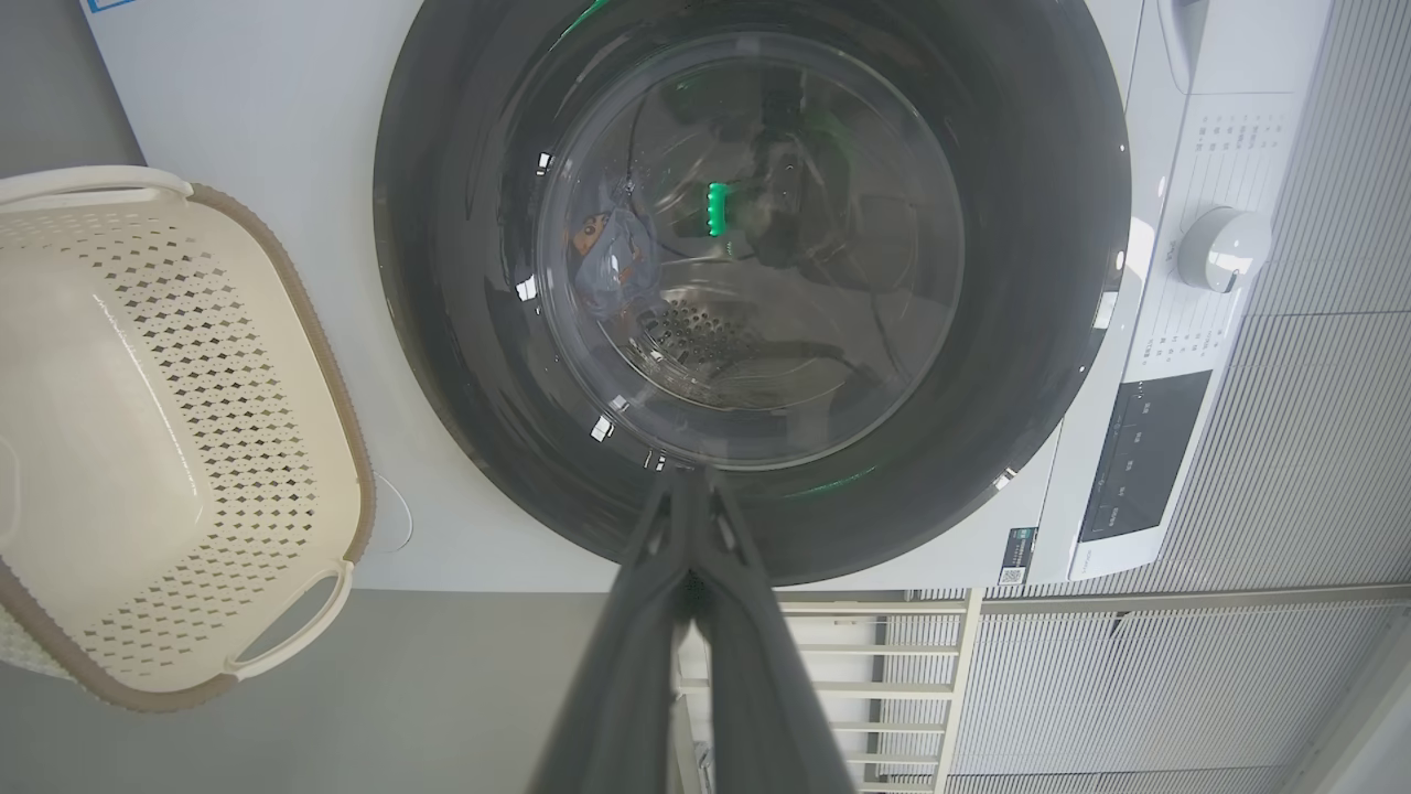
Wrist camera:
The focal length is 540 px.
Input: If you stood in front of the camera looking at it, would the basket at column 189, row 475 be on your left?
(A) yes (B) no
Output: (B) no
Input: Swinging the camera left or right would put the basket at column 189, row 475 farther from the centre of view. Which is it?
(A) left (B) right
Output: (B) right
